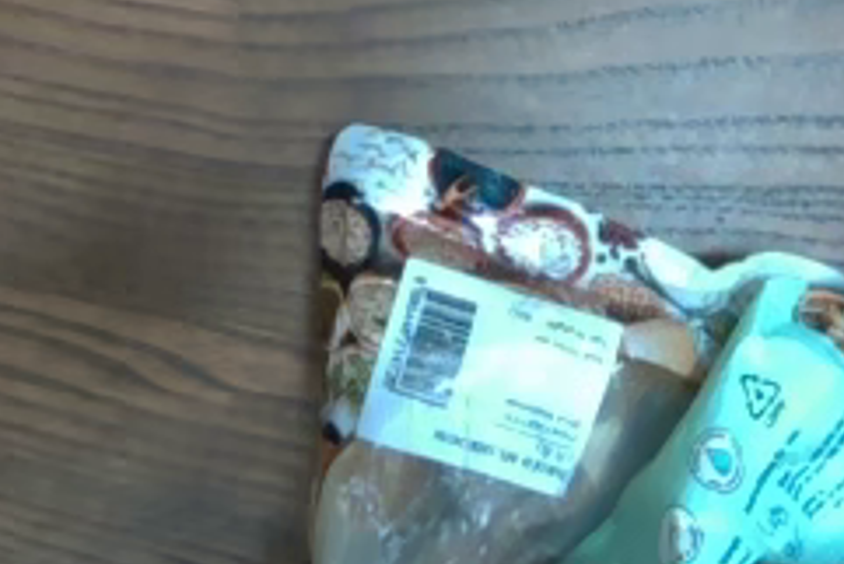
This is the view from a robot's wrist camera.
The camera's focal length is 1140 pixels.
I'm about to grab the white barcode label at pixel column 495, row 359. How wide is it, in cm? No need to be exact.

5 cm.

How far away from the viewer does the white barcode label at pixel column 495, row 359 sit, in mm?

240 mm.

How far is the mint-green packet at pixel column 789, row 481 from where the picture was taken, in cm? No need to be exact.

23 cm.

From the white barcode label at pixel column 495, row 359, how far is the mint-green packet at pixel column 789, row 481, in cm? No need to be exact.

6 cm.

